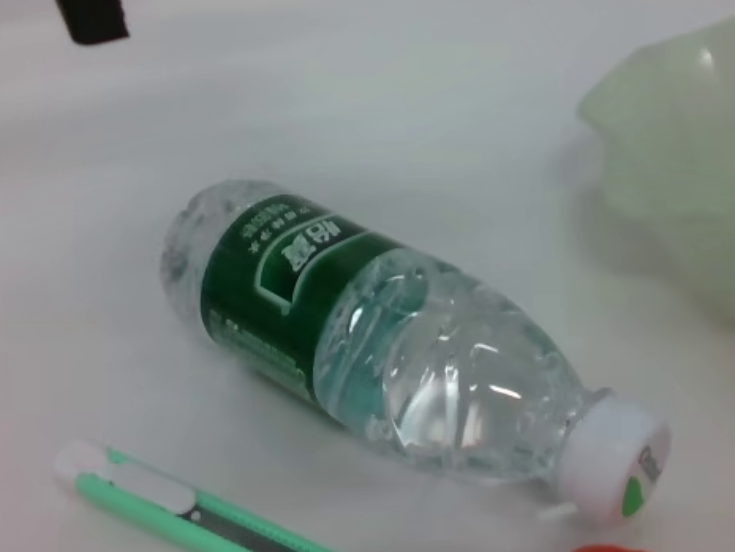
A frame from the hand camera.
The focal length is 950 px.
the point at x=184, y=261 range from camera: 332 mm
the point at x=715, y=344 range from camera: 344 mm
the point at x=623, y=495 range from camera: 249 mm
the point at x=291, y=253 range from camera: 303 mm
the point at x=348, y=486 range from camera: 300 mm
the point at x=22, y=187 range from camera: 463 mm
